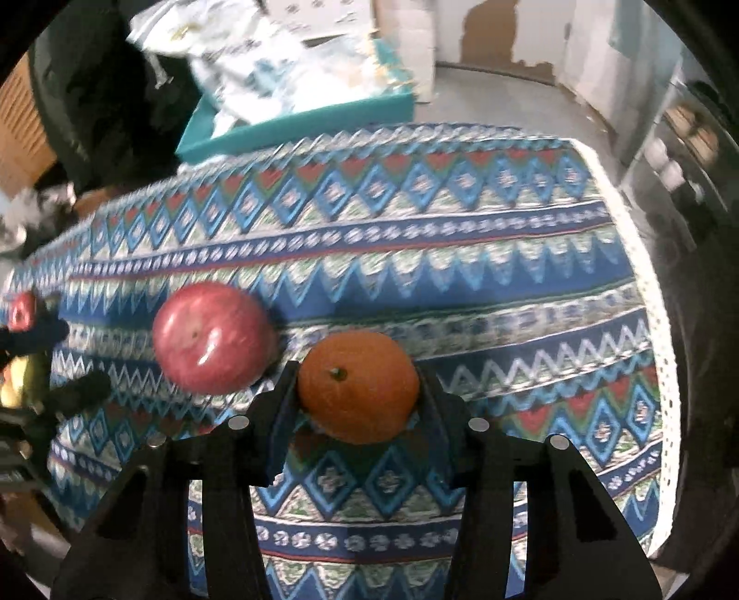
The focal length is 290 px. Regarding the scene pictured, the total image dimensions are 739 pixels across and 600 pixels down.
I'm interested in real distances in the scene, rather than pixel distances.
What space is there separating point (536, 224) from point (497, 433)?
0.181 meters

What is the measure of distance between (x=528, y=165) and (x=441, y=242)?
11.6 centimetres

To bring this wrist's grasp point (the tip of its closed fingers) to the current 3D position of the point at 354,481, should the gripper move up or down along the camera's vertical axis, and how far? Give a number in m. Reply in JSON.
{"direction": "down", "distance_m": 0.070}

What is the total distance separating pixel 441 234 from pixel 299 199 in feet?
0.381

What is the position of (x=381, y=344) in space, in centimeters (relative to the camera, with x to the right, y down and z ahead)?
(0.8, 1.6, 9.8)

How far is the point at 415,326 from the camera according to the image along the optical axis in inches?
6.98

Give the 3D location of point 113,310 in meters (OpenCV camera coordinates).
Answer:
(-0.240, 0.011, 0.204)

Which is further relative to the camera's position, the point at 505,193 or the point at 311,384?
the point at 505,193

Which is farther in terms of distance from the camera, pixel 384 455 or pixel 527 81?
pixel 527 81

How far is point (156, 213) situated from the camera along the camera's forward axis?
0.233 meters

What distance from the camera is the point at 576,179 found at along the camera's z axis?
181 mm

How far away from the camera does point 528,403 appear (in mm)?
142

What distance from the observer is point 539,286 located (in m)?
0.169

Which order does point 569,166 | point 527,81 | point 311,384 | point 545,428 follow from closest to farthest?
point 311,384 → point 545,428 → point 569,166 → point 527,81

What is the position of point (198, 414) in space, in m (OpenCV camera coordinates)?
(-0.113, 0.083, 0.168)

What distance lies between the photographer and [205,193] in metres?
0.228

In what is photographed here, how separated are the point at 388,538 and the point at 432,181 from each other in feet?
0.825

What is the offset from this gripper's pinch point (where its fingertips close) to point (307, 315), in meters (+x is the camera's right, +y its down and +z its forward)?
(-0.035, -0.025, 0.060)

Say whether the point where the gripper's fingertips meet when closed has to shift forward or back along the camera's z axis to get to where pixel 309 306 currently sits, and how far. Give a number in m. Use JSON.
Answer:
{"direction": "forward", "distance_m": 0.063}

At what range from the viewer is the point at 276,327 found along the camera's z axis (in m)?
0.190

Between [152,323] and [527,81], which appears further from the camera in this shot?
[527,81]

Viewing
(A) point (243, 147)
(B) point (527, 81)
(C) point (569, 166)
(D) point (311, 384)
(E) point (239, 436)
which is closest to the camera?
(E) point (239, 436)

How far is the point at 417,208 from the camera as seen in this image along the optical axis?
8.12 inches

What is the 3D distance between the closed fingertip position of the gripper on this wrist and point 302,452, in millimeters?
70

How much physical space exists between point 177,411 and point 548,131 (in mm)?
1298

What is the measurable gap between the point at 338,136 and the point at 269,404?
0.225 metres

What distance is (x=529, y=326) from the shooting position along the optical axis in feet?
0.529
